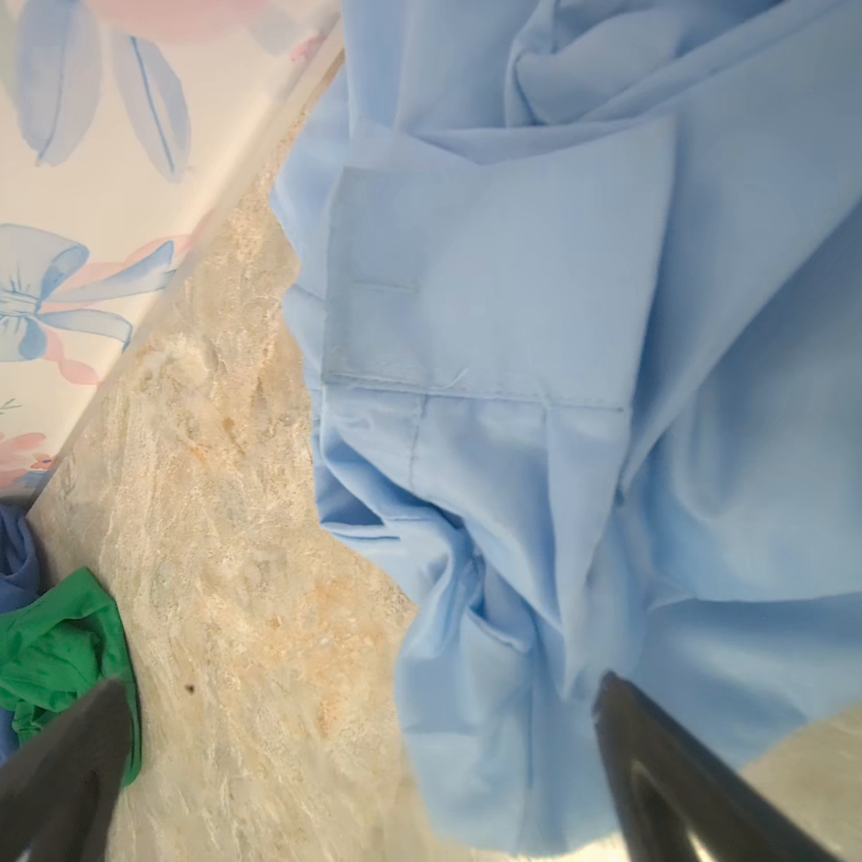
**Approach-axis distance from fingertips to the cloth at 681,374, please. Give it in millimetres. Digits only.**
37

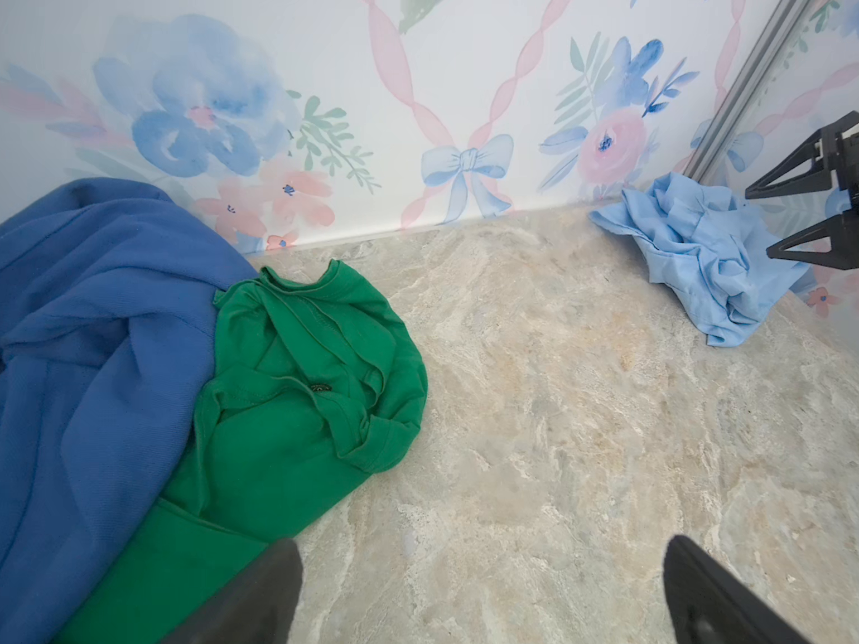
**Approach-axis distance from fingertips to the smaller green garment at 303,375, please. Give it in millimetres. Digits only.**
222

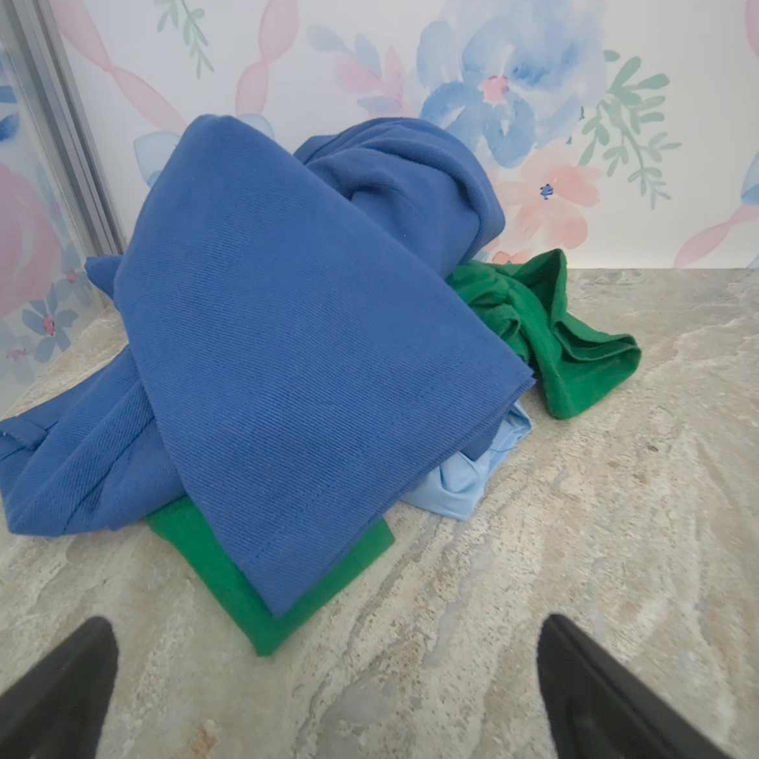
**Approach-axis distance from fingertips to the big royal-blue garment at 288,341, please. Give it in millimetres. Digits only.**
123

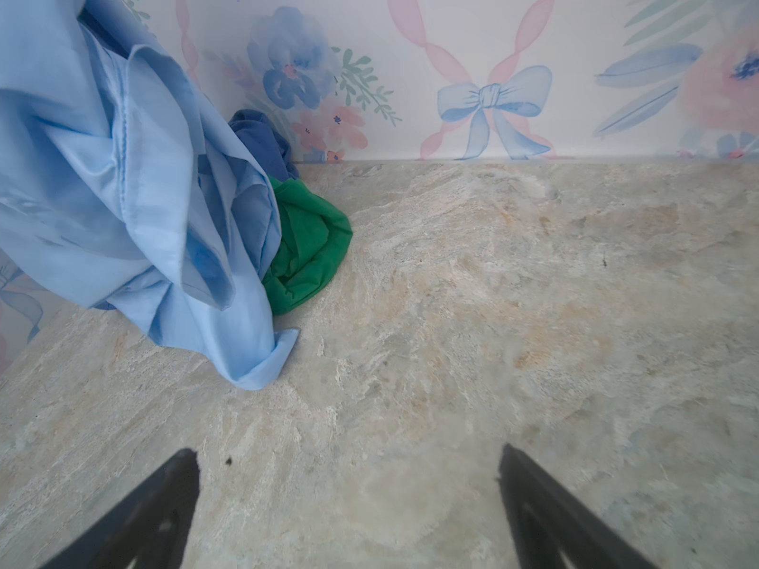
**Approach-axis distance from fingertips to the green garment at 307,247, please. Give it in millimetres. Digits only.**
350

